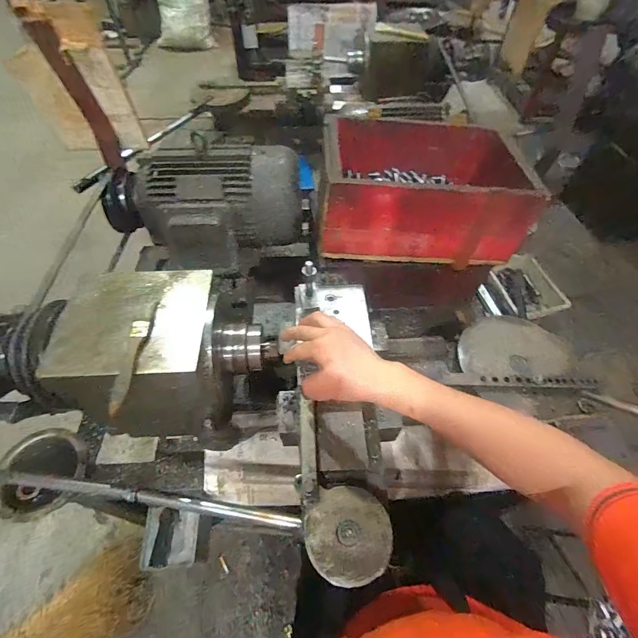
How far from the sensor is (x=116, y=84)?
2.372ft

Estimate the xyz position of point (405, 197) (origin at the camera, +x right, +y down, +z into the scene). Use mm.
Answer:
(136, -192, 569)

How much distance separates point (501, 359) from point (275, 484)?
0.427 meters

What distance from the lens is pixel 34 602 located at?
108.8 cm

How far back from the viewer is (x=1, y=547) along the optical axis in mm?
1139

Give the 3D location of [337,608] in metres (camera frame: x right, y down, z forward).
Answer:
(0.029, 0.453, 0.562)

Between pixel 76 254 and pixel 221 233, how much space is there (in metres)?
0.895

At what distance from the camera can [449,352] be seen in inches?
24.56

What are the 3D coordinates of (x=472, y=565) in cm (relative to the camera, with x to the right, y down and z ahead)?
(26.6, 42.6, 62.2)

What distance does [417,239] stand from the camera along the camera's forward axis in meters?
0.632

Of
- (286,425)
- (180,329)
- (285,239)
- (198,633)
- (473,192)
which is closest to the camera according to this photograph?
(180,329)

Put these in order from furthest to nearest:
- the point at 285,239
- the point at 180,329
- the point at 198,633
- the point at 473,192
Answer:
the point at 198,633
the point at 285,239
the point at 473,192
the point at 180,329

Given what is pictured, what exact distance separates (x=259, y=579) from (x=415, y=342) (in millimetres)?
965

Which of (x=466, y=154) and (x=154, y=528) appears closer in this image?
(x=154, y=528)

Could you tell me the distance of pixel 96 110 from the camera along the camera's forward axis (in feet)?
2.538

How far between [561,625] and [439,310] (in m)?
0.557

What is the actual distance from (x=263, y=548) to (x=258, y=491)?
0.695 meters

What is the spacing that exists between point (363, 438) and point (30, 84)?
91.5 cm

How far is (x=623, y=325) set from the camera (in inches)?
66.90

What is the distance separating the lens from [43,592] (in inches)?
43.48

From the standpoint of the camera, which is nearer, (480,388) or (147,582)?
(480,388)

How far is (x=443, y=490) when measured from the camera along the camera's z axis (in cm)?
61.8

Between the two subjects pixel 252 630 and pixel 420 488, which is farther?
pixel 252 630
